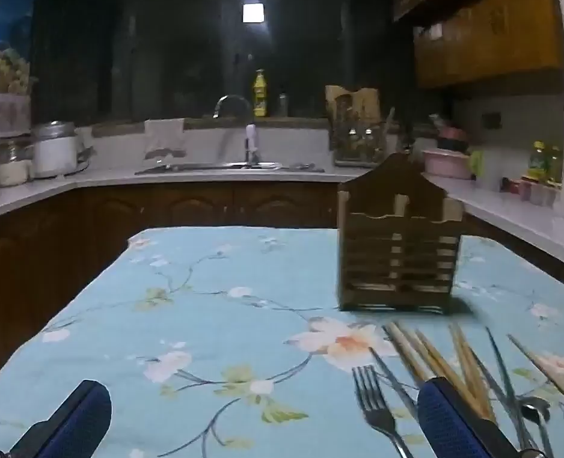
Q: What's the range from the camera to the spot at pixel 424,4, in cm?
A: 150.2 cm from the camera.
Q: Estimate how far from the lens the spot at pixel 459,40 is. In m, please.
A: 1.392 m from the camera.
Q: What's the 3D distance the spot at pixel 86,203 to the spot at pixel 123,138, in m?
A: 0.629 m
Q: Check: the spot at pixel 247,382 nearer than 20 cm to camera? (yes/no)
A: no
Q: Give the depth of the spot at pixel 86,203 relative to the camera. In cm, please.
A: About 145.7 cm.
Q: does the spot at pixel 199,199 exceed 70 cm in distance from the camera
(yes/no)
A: yes
